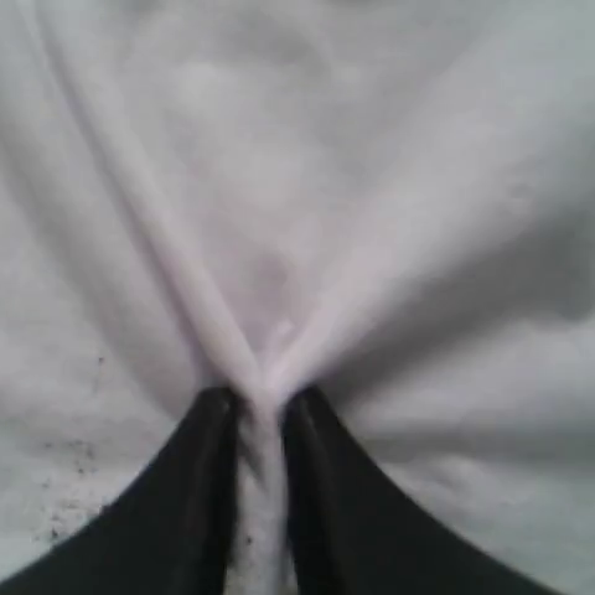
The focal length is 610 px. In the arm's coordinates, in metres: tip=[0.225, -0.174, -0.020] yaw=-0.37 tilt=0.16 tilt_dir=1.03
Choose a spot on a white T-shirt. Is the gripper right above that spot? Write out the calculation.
White T-shirt: at (270, 186)
Going straight down, the gripper lands at: (264, 432)
Offset right in the picture ≈ 0.001 m
Offset up in the picture ≈ 0.048 m
Picture right, in the arm's axes = (cos(yaw), sin(yaw)) = (cos(-0.37), sin(-0.37)) = (0.932, -0.362)
Picture up, in the arm's axes = (-sin(yaw), cos(yaw)) = (0.362, 0.932)
Move = offset right × picture right + offset up × picture up = 0.001 × (0.932, -0.362) + 0.048 × (0.362, 0.932) = (0.018, 0.044) m
New position = tip + move = (0.225, -0.174) + (0.018, 0.044) = (0.243, -0.130) m
Length of the move = √(0.018² + 0.044²) = 0.048 m
Lined up (within 0.02 m)? 0.048 ≥ 0.02, so no
